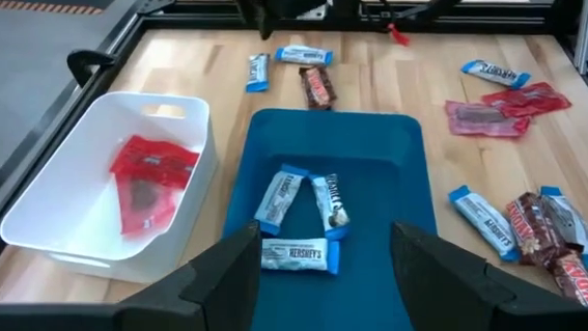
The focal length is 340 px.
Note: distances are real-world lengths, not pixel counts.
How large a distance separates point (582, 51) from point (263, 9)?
1.601ft

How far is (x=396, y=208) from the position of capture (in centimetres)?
37.2

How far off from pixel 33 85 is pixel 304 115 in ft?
7.41

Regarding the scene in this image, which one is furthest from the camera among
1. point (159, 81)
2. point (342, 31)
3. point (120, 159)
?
point (342, 31)

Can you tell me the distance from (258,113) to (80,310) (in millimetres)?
354

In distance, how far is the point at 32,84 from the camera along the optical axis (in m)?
1.99

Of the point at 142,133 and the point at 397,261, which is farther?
the point at 142,133

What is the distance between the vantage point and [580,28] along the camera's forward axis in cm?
51.9

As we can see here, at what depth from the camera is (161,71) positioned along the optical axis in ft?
1.80

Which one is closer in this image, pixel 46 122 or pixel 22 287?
pixel 22 287

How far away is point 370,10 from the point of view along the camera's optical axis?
23.83 inches

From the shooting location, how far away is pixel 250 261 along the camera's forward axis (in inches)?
3.45

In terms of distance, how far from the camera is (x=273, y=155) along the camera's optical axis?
422mm

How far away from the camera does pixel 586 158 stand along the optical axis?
406 mm

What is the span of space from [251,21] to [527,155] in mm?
398

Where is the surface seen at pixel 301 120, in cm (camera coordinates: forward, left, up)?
(38.6, -0.8, 5.1)

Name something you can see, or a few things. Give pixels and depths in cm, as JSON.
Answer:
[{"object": "blue tray", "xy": [376, 153], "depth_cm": 40.9}, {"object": "white tray", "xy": [106, 120], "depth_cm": 39.2}]

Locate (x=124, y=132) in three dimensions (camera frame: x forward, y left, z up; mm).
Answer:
(416, 209, 41)
